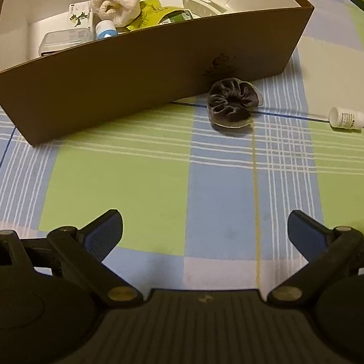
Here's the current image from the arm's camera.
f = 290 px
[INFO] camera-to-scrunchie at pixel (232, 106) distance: 28.9 centimeters
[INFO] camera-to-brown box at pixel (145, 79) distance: 25.5 centimeters
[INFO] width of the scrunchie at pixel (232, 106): 5.1 centimeters
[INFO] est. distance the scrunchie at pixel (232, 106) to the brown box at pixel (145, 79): 9.2 centimeters
